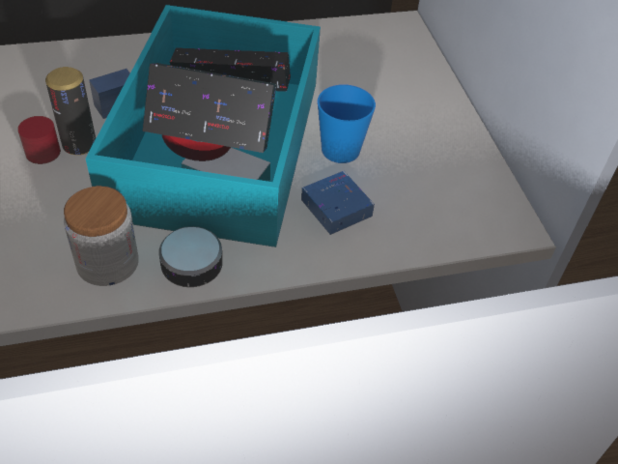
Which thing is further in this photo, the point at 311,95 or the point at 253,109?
the point at 311,95

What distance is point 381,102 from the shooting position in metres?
1.290

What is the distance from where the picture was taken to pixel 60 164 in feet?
3.756

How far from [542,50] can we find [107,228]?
25.72 inches

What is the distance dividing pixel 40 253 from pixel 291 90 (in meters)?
0.512

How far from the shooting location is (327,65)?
135.2cm

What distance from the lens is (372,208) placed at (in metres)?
1.094

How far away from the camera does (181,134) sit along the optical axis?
1.044 metres

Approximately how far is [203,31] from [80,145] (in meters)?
0.289

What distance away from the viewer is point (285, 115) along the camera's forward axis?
4.095 feet

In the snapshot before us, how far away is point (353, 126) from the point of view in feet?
3.646

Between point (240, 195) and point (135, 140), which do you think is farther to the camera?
point (135, 140)

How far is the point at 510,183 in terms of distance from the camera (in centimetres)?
117.6

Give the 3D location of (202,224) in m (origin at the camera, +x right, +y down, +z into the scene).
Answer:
(-0.150, -0.010, 1.049)

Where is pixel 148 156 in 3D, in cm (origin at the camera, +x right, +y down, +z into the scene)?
(-25.1, -11.9, 116.4)

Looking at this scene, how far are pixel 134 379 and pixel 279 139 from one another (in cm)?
64.5

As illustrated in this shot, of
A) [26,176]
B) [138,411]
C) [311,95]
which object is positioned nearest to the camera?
[138,411]
